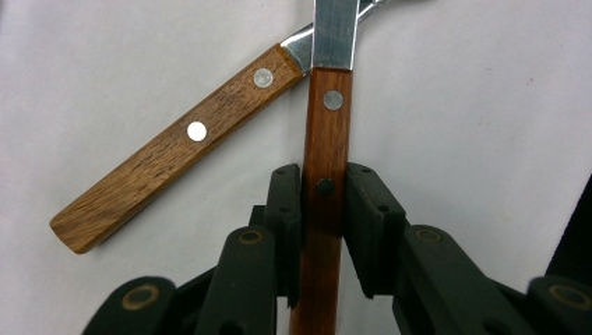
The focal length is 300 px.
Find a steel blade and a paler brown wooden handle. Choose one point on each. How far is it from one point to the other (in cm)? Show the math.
Steel blade: pixel (335, 32), depth ≈ 8.6 cm
Paler brown wooden handle: pixel (173, 147), depth ≈ 10.0 cm
Difference in the image plane ≈ 6.1 cm
Depth difference = 10.0 - 8.6 = 1.4 cm
Distance = √(difference in the image plane² + depth difference²) = √(6.1² + 1.4²) = 6.3 cm
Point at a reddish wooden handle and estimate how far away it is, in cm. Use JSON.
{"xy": [324, 168], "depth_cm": 8.8}
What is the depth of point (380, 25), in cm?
10.4
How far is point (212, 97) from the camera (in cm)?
9.8
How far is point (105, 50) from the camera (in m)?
0.10
